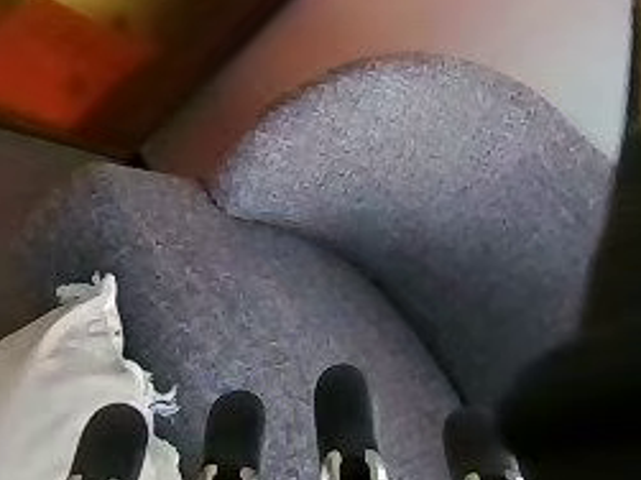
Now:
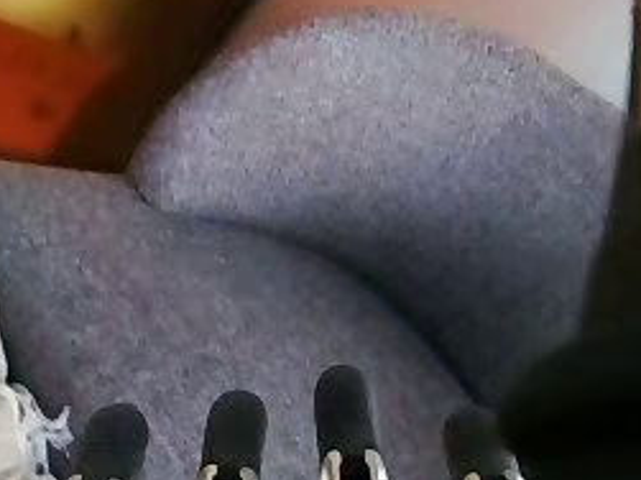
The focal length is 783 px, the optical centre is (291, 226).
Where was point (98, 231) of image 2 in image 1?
[189, 233]
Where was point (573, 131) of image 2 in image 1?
[571, 176]
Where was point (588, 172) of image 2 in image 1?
[580, 213]
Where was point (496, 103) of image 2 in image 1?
[511, 145]
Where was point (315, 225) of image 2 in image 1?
[343, 233]
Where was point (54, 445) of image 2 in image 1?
[162, 414]
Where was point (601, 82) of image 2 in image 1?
[598, 134]
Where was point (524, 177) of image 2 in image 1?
[524, 209]
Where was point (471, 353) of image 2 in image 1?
[460, 355]
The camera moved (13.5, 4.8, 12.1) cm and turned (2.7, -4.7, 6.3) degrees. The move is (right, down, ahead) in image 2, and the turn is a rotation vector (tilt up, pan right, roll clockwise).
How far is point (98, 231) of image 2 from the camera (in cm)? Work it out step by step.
Same point in image 1: (189, 233)
Lens distortion: small
With the camera's turn undone = (189, 233) rotated by (-2.7, 4.7, -6.3) degrees = (257, 277)
Disparity in x = 257 - 98 = 159 px
Pixels from centre = 257 - 291 = -34 px
Depth = (focal length * move right - pixels from centre * move ahead) / disparity = (783 * 13.5 - (-34) * 12.1) / 159 = (10570.5 - (-411.4)) / 159 = 10981.9 / 159 = 69.1 cm
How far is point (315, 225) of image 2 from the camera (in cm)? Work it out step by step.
Same point in image 1: (343, 233)
Lens distortion: small
With the camera's turn undone = (343, 233) rotated by (-2.7, 4.7, -6.3) degrees = (411, 261)
Disparity in x = 411 - 315 = 96 px
Pixels from centre = 411 - 291 = 120 px
Depth = (focal length * move right - pixels from centre * move ahead) / disparity = (783 * 13.5 - 120 * 12.1) / 96 = (10570.5 - 1452) / 96 = 9118.5 / 96 = 95.0 cm
